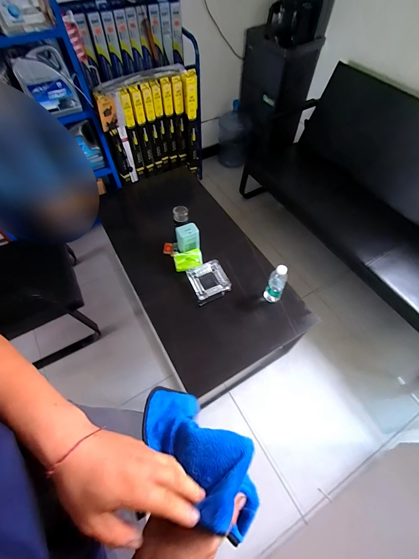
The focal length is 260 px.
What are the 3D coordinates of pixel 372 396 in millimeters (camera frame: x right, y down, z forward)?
(931, 665, 1504)

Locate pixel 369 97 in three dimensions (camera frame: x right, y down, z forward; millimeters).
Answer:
(1010, -1150, 1669)

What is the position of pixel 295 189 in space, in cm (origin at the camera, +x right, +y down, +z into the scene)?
(67.9, -71.1, 207.5)

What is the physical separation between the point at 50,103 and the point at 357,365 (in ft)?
7.37

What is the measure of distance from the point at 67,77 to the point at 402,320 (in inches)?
87.23

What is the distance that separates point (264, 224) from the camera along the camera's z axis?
7.118 ft

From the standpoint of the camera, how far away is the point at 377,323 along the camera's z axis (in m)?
1.55

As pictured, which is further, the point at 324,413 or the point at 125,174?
the point at 125,174

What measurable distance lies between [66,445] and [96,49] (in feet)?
6.49

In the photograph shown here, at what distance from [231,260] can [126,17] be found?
1505 mm

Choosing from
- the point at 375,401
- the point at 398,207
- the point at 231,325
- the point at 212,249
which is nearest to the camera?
the point at 231,325

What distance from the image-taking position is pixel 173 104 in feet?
5.40

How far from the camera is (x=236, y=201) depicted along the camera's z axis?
2233 millimetres

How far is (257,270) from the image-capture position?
3.816 feet

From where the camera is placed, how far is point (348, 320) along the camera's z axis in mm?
1636

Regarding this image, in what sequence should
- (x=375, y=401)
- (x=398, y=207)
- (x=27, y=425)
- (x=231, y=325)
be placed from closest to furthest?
(x=27, y=425)
(x=231, y=325)
(x=375, y=401)
(x=398, y=207)

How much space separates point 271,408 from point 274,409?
0.01 meters

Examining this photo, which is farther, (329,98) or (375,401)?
(329,98)

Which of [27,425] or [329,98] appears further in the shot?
[329,98]

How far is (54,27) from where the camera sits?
1279mm

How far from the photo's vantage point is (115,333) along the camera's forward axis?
1507 millimetres

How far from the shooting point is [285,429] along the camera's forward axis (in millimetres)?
1318

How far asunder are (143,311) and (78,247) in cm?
76.7
